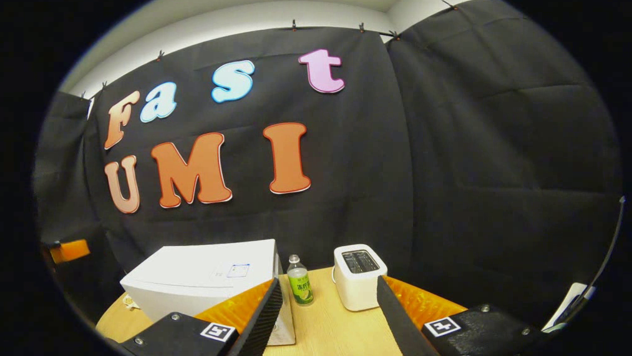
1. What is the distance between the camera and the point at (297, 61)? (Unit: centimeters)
78.7 cm
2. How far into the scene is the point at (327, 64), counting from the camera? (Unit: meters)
0.814 m
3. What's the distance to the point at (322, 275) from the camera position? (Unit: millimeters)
710 mm
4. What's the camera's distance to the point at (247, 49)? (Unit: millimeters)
744 mm
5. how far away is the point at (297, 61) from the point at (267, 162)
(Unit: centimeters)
55.8 cm
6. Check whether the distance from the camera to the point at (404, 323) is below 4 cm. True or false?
false
